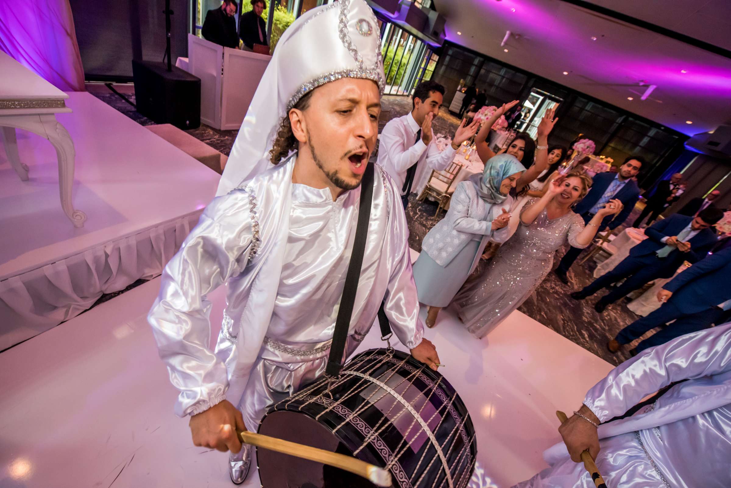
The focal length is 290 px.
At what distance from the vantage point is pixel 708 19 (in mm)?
4414

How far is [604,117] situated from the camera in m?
13.6

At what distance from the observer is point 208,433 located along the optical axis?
0.84 meters

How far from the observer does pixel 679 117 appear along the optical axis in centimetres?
1022

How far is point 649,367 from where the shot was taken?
48.3 inches

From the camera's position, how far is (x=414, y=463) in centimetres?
95

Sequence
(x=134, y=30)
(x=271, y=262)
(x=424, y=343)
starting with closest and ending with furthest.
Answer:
(x=271, y=262), (x=424, y=343), (x=134, y=30)

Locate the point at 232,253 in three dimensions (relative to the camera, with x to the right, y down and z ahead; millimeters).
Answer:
(-421, 30, 932)

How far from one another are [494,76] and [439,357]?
18320 mm

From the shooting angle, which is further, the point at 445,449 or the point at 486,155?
the point at 486,155

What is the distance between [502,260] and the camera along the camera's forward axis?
2604mm

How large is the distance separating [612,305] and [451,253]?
373 centimetres

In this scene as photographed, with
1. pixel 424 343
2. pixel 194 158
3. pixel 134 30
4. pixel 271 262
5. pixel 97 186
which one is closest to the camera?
pixel 271 262

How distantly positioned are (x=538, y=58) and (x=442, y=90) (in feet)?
39.8

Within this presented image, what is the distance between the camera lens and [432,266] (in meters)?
2.44

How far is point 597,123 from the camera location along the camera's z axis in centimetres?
1391

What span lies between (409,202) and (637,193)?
363 centimetres

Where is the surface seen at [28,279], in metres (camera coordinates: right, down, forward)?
(-1.84, 0.19, 1.61)

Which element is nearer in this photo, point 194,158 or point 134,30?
point 194,158

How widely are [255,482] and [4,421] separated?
1.21 metres

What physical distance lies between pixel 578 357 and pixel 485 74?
58.6 ft

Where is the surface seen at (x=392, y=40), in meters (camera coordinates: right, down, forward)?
(1.27, -9.48, 13.73)

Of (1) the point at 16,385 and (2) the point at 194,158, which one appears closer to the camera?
(1) the point at 16,385
